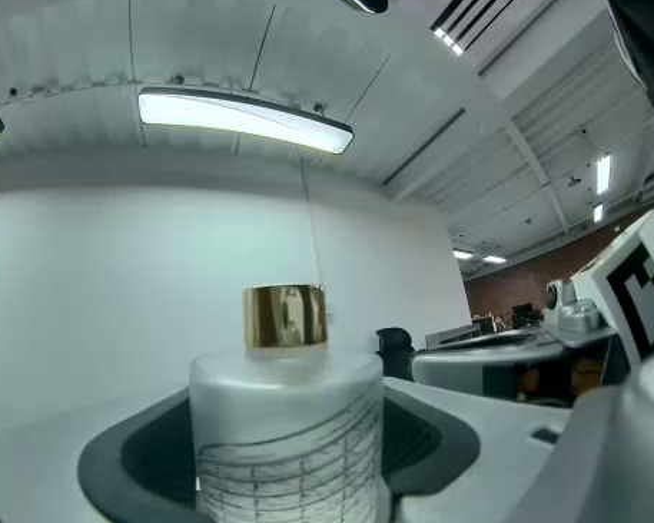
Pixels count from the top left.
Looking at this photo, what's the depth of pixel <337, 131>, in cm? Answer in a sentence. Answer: Looking through the camera, pixel <337, 131> is about 121.1 centimetres away.
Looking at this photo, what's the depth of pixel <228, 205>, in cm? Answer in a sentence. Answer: Looking through the camera, pixel <228, 205> is about 138.5 centimetres away.
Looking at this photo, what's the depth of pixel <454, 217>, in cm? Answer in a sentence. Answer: Looking through the camera, pixel <454, 217> is about 327.8 centimetres away.
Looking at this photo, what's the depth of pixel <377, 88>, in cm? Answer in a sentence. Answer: Looking through the camera, pixel <377, 88> is about 134.2 centimetres away.
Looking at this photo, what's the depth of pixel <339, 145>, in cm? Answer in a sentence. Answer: Looking through the camera, pixel <339, 145> is about 132.2 centimetres away.
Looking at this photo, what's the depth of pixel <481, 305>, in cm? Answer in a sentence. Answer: Looking through the camera, pixel <481, 305> is about 528.0 centimetres away.
